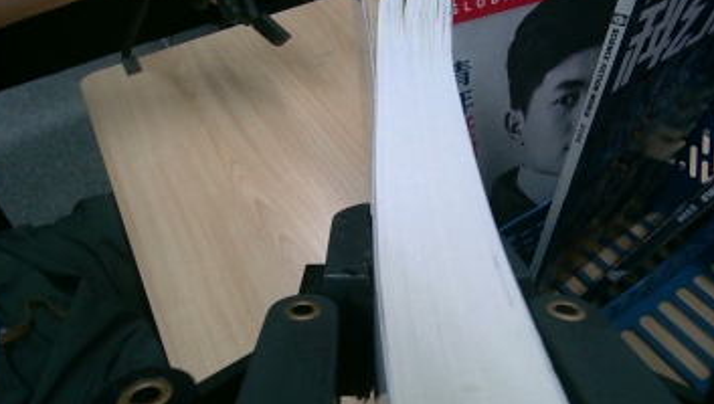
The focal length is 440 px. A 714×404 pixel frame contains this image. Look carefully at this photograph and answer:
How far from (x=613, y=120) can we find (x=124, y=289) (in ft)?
1.686

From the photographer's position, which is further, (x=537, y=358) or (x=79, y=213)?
(x=79, y=213)

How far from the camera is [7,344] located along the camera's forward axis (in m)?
0.411

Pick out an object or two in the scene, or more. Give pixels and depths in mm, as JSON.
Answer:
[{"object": "page block", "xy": [427, 273], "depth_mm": 74}]

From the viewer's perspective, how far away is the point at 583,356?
0.202 feet

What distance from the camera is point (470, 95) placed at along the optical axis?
0.302m

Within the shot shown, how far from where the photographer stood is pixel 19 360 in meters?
0.409

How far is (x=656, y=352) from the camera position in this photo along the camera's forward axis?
337 mm

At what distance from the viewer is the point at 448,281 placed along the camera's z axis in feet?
0.238

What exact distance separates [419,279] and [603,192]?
0.910 feet

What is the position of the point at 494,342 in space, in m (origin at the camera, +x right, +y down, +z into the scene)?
(0.021, 0.021, 0.065)

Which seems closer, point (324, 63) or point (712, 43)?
point (712, 43)

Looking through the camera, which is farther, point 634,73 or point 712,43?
point 712,43

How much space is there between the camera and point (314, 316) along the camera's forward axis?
0.072 metres

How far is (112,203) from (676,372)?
60.1 cm

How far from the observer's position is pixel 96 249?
0.513 m

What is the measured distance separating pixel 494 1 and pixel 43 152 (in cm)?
161.6

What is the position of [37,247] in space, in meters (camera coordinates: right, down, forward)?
(-0.367, 0.053, 0.511)
